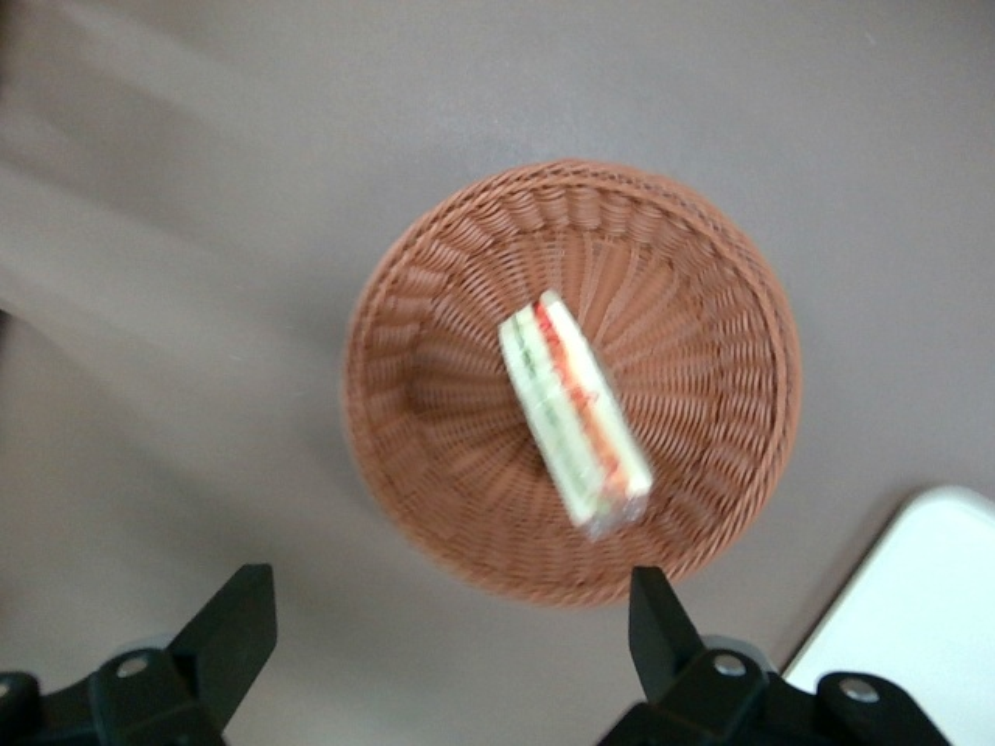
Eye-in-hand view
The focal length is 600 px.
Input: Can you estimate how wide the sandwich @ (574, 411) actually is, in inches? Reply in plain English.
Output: The true width of the sandwich @ (574, 411) is 2.1 inches.
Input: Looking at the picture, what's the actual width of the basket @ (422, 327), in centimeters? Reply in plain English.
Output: The real-world width of the basket @ (422, 327) is close to 28.9 centimeters.
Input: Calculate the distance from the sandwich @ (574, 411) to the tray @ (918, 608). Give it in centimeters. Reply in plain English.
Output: distance from the sandwich @ (574, 411) to the tray @ (918, 608) is roughly 33.4 centimeters
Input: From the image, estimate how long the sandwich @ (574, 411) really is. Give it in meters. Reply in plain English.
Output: The estimated length of the sandwich @ (574, 411) is 0.149 meters.
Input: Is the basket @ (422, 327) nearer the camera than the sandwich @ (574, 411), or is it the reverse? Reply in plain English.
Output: Of the basket @ (422, 327) and the sandwich @ (574, 411), the shallower in depth is the sandwich.
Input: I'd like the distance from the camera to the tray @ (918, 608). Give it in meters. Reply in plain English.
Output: Measured from the camera, the tray @ (918, 608) is 0.455 meters away.
